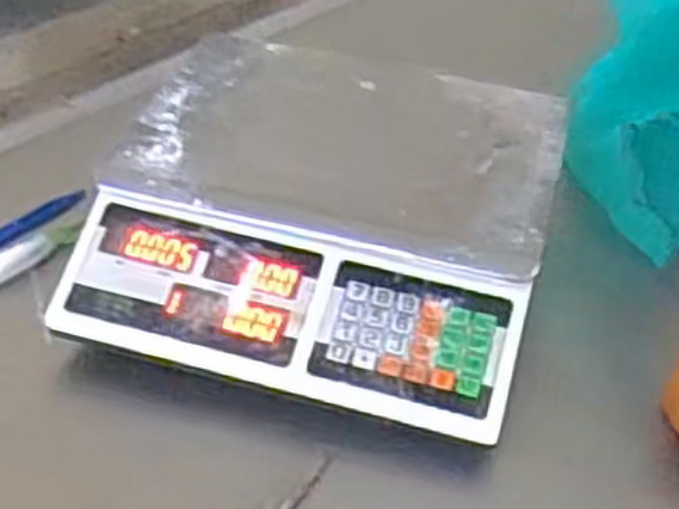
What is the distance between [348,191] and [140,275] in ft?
0.515

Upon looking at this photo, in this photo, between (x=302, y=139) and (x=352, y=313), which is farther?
(x=302, y=139)

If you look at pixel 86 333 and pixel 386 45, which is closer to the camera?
pixel 86 333

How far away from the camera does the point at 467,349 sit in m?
0.658

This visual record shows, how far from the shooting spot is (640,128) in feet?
2.760

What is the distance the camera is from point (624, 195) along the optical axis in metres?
0.833

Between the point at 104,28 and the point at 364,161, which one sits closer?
the point at 364,161

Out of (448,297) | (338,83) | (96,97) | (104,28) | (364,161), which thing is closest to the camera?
(448,297)

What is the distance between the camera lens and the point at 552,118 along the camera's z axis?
0.781 meters

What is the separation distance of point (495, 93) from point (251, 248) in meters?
0.259

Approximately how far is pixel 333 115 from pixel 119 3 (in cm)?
199.9

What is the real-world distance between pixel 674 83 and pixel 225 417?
1.581ft

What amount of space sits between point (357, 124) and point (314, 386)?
0.227 metres

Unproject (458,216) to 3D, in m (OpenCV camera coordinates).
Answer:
(0.082, -0.026, 0.691)

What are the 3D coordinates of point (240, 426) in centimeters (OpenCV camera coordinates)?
(-7.4, 13.0, 74.8)

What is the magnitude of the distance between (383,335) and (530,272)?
0.352 ft

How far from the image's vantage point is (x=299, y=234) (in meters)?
0.694

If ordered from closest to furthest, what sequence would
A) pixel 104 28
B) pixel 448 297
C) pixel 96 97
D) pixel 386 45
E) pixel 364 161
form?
pixel 448 297 < pixel 364 161 < pixel 96 97 < pixel 386 45 < pixel 104 28

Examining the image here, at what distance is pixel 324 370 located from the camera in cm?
66.2

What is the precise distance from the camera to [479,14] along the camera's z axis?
46.51 inches

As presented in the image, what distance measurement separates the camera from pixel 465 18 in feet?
3.848

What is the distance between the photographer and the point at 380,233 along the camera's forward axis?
68.7 centimetres

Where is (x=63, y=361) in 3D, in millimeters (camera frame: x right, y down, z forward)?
(-204, 79, 742)
